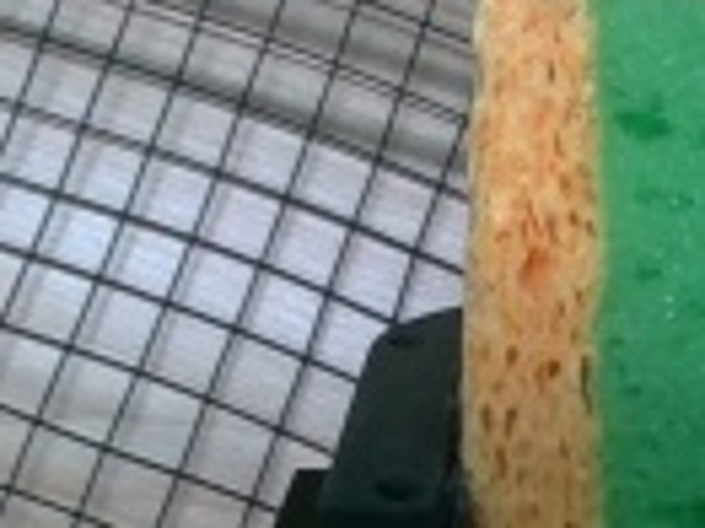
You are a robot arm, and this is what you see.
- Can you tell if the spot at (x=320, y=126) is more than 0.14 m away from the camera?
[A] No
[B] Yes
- B
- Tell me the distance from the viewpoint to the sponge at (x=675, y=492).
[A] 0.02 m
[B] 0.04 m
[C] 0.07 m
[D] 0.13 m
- C
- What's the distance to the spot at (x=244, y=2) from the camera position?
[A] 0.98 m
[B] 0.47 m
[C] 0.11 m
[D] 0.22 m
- D
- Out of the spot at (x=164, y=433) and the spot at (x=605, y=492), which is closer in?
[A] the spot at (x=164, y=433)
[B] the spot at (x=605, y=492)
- B
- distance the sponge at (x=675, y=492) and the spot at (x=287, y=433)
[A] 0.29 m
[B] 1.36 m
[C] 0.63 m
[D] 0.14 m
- D
